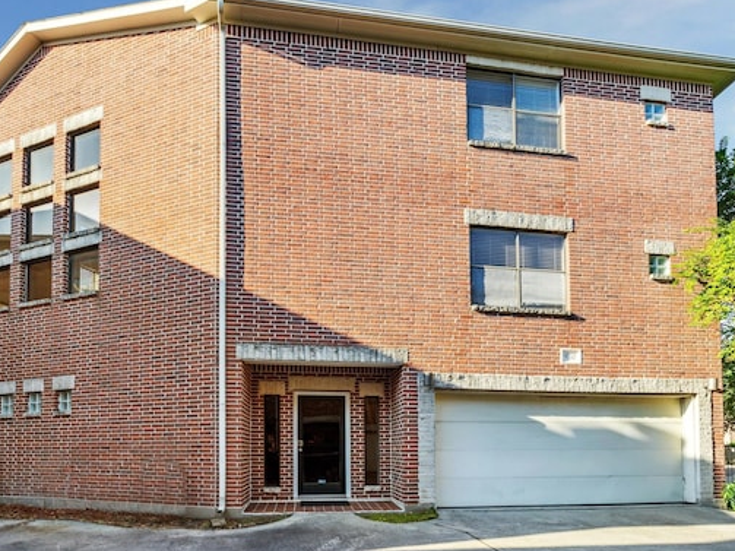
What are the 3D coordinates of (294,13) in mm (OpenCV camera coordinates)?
(-1309, -4687, 13714)

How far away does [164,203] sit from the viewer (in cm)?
1426

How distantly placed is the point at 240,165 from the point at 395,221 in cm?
299

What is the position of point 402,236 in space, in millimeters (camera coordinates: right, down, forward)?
(650, -732, 14230)

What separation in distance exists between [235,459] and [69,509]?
418cm

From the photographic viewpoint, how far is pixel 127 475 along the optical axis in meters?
14.0

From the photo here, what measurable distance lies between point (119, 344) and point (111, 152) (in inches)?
150

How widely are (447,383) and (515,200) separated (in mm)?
3799

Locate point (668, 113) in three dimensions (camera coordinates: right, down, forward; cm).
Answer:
(628, -338, 1604)

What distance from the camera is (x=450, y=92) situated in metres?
14.8

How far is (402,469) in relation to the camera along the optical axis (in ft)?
44.9

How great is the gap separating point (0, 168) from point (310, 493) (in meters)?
10.6

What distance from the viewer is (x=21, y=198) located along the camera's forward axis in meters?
16.9

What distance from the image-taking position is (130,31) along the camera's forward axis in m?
15.3

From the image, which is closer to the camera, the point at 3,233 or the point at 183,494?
the point at 183,494

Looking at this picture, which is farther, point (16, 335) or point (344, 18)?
point (16, 335)

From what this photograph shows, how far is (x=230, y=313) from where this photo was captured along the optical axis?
13.3m

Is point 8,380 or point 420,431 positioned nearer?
point 420,431

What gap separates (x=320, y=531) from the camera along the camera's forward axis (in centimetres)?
1192

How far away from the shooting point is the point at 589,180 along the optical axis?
15391 millimetres

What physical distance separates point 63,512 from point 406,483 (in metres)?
6.56
